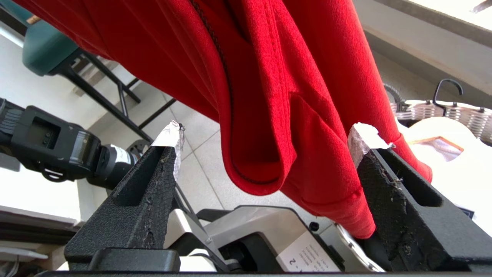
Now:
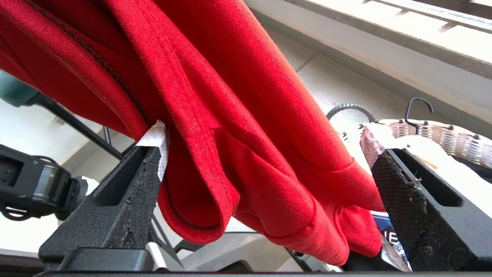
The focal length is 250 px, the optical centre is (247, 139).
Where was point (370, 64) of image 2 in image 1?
[395, 44]
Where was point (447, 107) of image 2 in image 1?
[474, 91]
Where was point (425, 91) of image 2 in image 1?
[452, 74]
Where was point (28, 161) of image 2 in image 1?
[64, 127]
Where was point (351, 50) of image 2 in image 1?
[376, 29]
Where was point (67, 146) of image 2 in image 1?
[85, 117]
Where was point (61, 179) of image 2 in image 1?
[93, 146]
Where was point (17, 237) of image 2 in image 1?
[43, 200]
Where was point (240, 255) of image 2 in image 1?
[257, 227]
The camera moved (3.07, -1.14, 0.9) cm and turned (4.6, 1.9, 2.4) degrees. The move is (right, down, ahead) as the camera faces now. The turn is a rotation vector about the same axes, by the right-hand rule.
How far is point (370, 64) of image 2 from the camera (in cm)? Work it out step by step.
In image 1: (395, 44)
Lens distortion: small
With the camera's turn undone = (395, 44) rotated by (-4.6, -1.9, -2.4) degrees = (377, 62)
Disparity in x = 377 - 370 = 7 px, too small to triangulate
Depth by eye ~ 88.9 cm
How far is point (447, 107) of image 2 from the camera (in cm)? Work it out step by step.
In image 1: (474, 91)
Lens distortion: small
With the camera's turn undone = (474, 91) rotated by (-4.6, -1.9, -2.4) degrees = (455, 104)
Disparity in x = 455 - 447 = 8 px, too small to triangulate
Depth by eye ~ 73.9 cm
